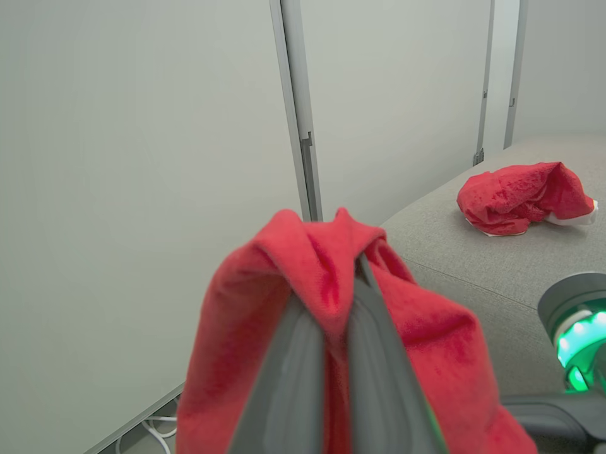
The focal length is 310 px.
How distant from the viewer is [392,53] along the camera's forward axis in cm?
83.7

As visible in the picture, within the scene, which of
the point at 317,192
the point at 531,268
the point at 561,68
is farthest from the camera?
the point at 561,68

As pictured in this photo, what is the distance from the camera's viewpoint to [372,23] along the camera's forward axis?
2.484ft

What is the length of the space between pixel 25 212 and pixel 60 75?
0.188 m

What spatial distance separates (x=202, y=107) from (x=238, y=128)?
0.075m

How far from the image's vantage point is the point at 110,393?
22.75 inches

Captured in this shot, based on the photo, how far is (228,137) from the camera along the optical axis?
60.0cm

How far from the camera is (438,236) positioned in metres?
0.496

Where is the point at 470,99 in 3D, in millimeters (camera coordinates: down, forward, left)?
(-543, 1216, -710)

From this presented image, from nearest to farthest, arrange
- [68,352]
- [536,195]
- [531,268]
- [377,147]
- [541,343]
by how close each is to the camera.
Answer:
[541,343], [531,268], [536,195], [68,352], [377,147]

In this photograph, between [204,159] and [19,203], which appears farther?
[204,159]

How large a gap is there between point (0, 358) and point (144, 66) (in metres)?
0.468

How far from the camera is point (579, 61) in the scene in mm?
928

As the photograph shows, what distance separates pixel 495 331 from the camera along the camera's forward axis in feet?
1.233

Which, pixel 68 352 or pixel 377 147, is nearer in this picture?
pixel 68 352

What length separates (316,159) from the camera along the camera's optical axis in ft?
2.493

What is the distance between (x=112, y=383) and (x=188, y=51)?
585mm

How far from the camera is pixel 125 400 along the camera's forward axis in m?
0.600

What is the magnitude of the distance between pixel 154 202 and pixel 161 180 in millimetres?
40

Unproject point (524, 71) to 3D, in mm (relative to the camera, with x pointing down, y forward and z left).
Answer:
(-621, 1093, -875)

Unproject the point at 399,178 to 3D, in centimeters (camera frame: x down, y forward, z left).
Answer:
(-16.8, 102.4, -33.1)

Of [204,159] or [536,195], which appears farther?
[204,159]

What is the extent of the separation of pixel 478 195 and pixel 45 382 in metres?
0.729
